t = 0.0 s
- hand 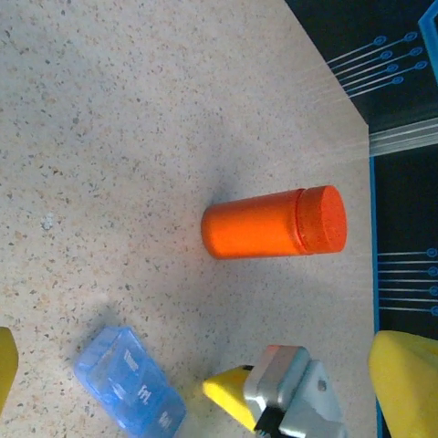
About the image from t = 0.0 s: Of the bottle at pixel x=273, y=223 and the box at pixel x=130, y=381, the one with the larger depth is the bottle.
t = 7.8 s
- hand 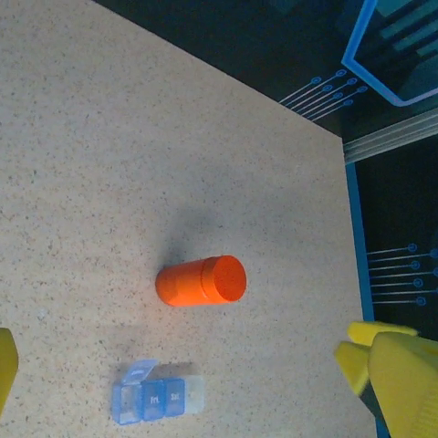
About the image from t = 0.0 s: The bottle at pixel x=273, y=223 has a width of 1.9 inches.
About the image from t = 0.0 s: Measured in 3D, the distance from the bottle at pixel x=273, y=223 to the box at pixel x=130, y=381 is 5.8 inches.
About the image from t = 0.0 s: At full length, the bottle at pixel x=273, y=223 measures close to 4.6 inches.
